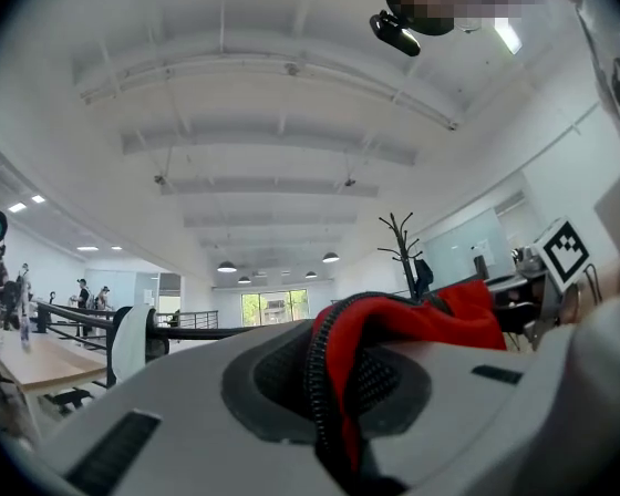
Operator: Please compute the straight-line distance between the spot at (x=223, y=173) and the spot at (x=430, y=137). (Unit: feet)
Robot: About 14.0 feet.
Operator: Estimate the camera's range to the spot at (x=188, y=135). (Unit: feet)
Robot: About 6.6 feet.
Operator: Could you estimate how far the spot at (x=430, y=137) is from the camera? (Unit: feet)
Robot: About 7.8 feet.
